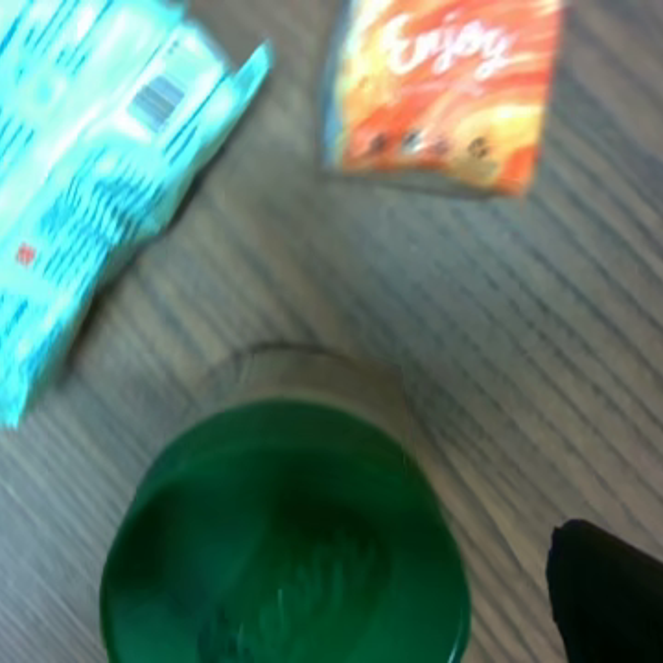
How far does the green-lidded jar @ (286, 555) sit from the gripper fingertips? (Unit: cm) Return JSON.
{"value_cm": 0.8}
How far forward along the gripper's pointing direction does the teal packet sit relative to the gripper's fingertips? (Unit: cm) Return JSON.
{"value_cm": 8.7}
How far do I need to slide sideways to line up with the teal packet? (Unit: cm) Return JSON. Positive means left.
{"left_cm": 6.9}
